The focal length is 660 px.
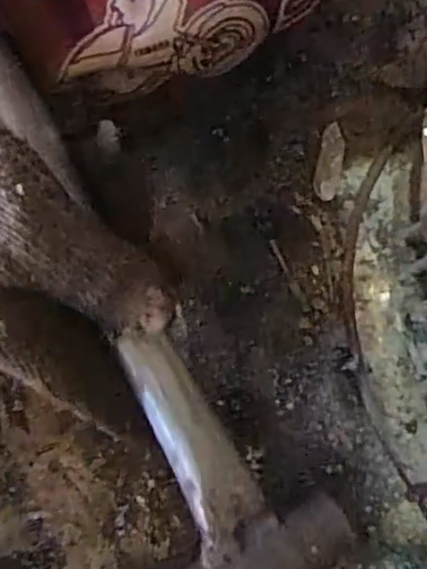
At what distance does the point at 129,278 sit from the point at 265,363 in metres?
0.111

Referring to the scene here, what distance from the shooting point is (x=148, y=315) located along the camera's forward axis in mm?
221

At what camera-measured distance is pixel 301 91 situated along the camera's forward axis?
0.338 metres

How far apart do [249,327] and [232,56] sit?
0.120m

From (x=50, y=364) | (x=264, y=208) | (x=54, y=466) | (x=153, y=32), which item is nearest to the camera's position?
(x=50, y=364)

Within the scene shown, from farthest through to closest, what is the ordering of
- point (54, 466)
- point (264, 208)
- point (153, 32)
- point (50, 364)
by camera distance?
point (264, 208)
point (54, 466)
point (153, 32)
point (50, 364)

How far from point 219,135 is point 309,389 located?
0.132 meters

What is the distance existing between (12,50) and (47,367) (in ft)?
0.384

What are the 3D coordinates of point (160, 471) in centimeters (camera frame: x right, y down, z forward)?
(-2.4, 8.4, 29.0)

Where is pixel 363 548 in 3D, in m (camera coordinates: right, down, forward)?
(0.066, 0.116, 0.288)

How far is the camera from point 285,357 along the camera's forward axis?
30.9 centimetres

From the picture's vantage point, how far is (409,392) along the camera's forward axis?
30.7 cm

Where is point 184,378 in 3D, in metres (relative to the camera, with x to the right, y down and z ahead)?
(-0.011, 0.035, 0.242)

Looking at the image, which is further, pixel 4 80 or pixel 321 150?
pixel 321 150

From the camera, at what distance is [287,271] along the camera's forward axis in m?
0.319

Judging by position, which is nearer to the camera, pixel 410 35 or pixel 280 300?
pixel 280 300

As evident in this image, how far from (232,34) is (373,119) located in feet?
0.328

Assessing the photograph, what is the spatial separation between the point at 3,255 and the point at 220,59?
13.3 cm

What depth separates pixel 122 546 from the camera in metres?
0.281

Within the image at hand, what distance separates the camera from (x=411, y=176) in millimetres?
333

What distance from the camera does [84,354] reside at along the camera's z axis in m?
0.234

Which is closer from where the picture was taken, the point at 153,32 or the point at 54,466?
the point at 153,32

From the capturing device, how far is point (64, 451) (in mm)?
290
